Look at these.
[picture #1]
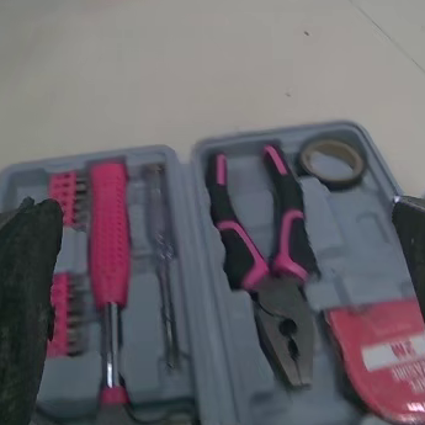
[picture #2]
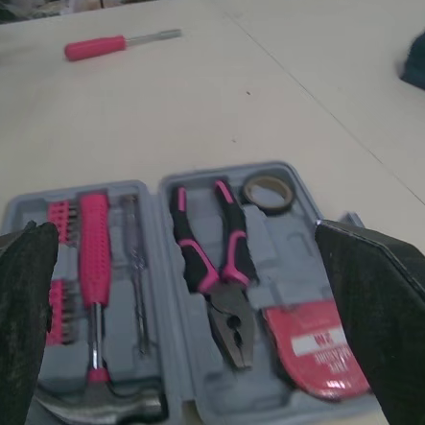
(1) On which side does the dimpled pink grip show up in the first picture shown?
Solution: Left.
